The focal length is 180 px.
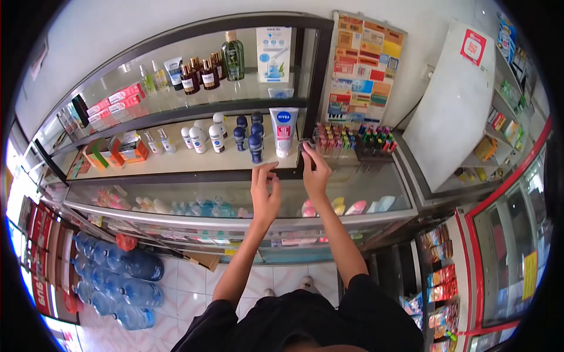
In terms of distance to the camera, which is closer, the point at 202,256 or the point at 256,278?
the point at 202,256

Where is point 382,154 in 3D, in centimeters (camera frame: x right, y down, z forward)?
(39.8, -10.1, 63.5)

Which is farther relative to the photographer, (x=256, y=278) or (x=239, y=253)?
(x=256, y=278)

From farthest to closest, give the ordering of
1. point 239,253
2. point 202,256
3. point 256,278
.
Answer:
point 256,278 > point 202,256 > point 239,253

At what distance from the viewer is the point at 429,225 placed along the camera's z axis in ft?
3.42

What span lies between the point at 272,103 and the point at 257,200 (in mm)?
307

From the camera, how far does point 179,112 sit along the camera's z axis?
495 millimetres

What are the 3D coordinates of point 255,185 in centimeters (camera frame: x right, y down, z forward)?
(-5.9, 1.1, 39.6)

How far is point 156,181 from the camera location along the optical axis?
2.060ft

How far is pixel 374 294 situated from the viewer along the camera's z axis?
2.411 feet

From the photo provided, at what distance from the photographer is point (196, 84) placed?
389 millimetres

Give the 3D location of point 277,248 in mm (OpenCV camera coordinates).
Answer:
(-31, 443, 1104)

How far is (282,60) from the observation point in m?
0.37

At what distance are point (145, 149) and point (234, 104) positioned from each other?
396 millimetres

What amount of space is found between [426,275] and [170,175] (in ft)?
3.63

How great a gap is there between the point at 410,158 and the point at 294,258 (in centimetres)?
101.5

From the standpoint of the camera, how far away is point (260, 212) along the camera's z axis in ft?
1.25

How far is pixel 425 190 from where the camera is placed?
1.870 ft

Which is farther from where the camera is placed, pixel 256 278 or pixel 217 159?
pixel 256 278

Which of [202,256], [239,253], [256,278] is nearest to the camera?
[239,253]

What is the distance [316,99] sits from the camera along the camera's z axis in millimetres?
599

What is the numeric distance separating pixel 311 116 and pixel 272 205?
0.42 m

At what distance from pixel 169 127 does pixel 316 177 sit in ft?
2.21
